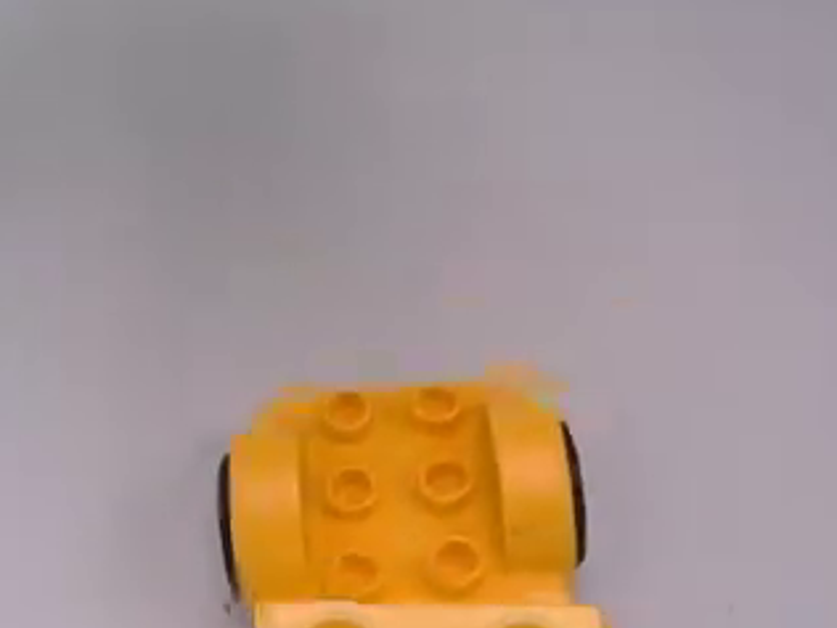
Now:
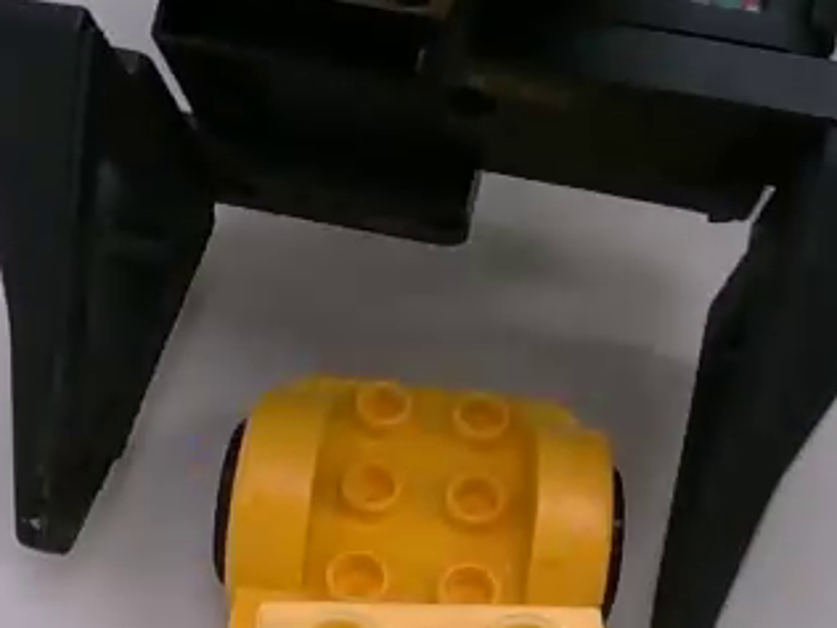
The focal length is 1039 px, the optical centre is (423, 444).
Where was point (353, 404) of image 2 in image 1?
[321, 415]
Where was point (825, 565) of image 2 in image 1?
[769, 467]
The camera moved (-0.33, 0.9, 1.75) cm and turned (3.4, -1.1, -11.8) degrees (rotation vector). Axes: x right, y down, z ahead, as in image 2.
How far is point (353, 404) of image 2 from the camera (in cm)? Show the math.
Same point in image 1: (321, 415)
Lens distortion: small
With the camera's turn undone = (321, 415) rotated by (-3.4, 1.1, 11.8) degrees = (343, 458)
Parallax in y = 458 − 404 = 54 px
Pixels from centre = 458 − 444 = 14 px
Depth = (focal length × move down − pixels from centre × move ahead) ÷ parallax = (1039 × 0.9 − 14 × 1.75) ÷ 54 = (935.1 − 24.5) ÷ 54 = 910.6 ÷ 54 = 16.9 cm
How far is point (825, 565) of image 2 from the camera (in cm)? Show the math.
Same point in image 1: (769, 467)
Lens distortion: small
With the camera's turn undone = (769, 467) rotated by (-3.4, 1.1, 11.8) degrees = (774, 602)
Parallax in x = 774 − 825 = -51 px
Pixels from centre = 774 − 423 = 351 px
Depth = (focal length × move right − pixels from centre × move ahead) ÷ parallax = (1039 × (-0.33) − 351 × 1.75) ÷ (-51) = (-342.87 − 614.25) ÷ (-51) = -957.12 ÷ (-51) = 18.8 cm
